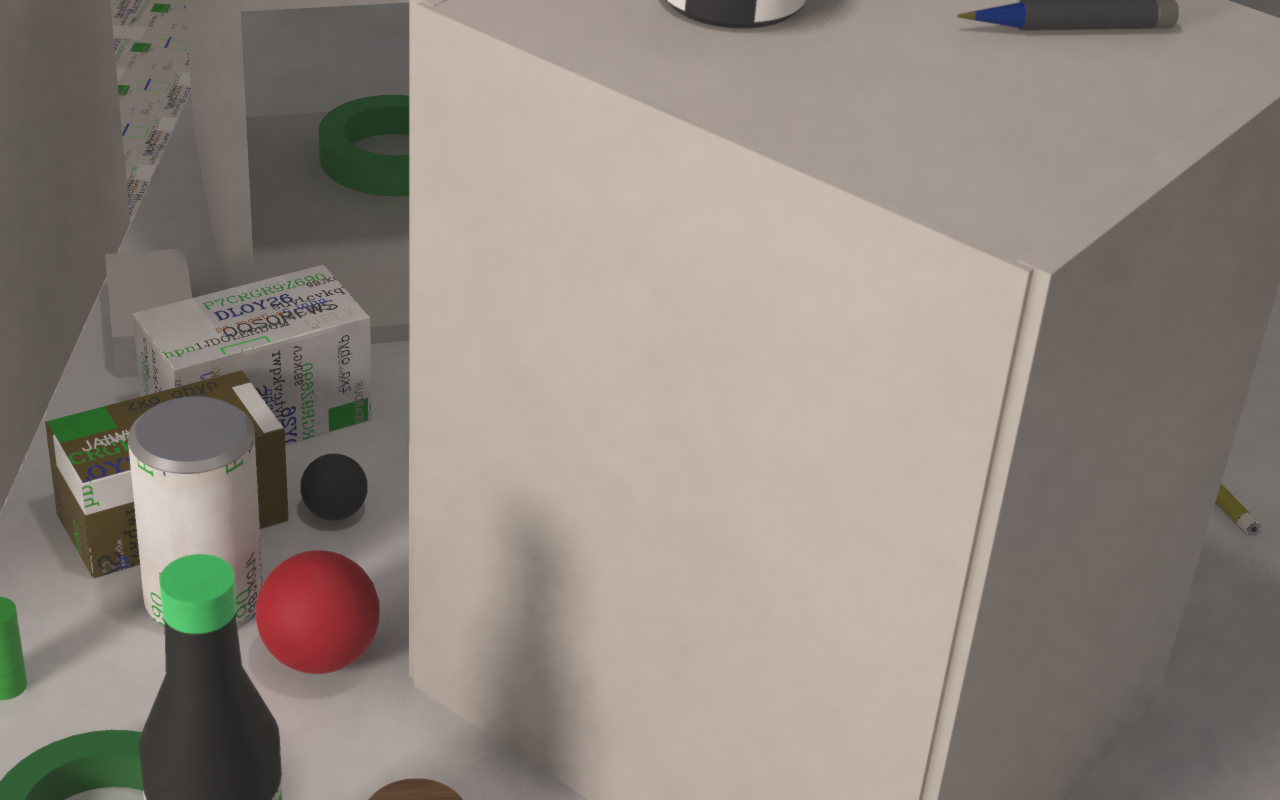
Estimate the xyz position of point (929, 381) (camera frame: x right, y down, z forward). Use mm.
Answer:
(112, -7, 799)

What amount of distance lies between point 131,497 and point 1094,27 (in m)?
0.590

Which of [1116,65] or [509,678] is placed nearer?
[1116,65]

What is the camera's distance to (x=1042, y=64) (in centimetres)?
88.4

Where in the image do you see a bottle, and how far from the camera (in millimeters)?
(206, 697), 861 millimeters

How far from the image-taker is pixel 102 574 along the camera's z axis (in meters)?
1.182

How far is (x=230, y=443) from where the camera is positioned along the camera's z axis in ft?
3.587

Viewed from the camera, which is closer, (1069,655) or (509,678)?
(1069,655)

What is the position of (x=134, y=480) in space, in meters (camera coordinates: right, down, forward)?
(-0.269, 0.043, 1.101)

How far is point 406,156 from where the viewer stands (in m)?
1.521

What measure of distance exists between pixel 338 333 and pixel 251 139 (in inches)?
14.26

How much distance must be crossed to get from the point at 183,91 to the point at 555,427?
2.497m

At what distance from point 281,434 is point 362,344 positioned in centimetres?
10.9

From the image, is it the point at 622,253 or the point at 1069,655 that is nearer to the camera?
the point at 622,253

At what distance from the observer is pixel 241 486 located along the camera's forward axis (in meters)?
1.103

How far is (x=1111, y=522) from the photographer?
3.083 feet

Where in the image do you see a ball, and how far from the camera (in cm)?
[333, 486], 121.2 cm

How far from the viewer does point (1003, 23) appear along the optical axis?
0.904 meters

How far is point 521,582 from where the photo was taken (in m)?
1.025
